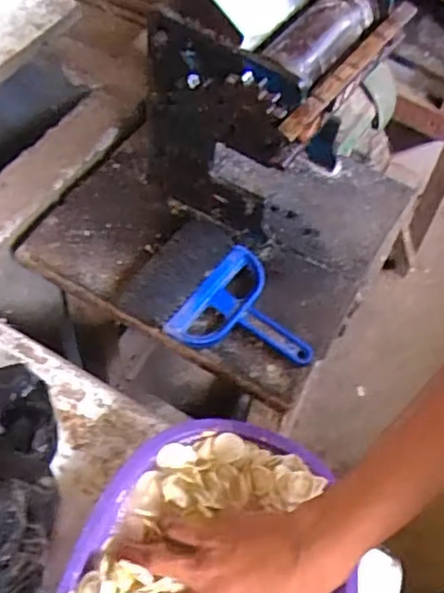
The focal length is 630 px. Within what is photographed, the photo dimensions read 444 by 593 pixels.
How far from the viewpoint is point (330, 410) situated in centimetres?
127.9

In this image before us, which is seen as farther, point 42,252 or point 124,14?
point 124,14

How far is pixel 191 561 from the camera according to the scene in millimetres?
470

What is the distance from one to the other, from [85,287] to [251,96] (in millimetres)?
292

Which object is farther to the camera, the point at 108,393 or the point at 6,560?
the point at 108,393

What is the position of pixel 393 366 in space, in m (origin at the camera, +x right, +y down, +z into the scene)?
(0.365, 0.149, 1.351)

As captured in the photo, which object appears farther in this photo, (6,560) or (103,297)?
(103,297)

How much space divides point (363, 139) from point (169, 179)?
445 mm

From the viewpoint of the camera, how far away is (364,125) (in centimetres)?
103.9

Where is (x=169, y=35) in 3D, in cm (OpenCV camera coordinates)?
(-4.7, -23.6, 57.4)

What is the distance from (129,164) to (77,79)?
0.21 meters

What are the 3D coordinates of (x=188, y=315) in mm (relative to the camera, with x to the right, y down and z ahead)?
(-36, 20, 674)

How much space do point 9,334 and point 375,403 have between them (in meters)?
0.85

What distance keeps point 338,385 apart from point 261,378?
688 millimetres

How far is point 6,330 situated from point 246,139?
1.083 feet

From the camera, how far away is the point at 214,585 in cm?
45.3

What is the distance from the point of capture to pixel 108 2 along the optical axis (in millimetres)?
1268

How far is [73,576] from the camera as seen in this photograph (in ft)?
1.60

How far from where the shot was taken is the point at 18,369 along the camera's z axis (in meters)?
0.59

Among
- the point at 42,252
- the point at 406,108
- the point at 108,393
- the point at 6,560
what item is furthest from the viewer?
the point at 406,108

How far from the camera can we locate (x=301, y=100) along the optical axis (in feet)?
1.79

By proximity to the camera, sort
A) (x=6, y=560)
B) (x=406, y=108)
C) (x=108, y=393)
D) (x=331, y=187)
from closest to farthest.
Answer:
(x=6, y=560), (x=108, y=393), (x=331, y=187), (x=406, y=108)

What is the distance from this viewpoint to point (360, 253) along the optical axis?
2.476 feet
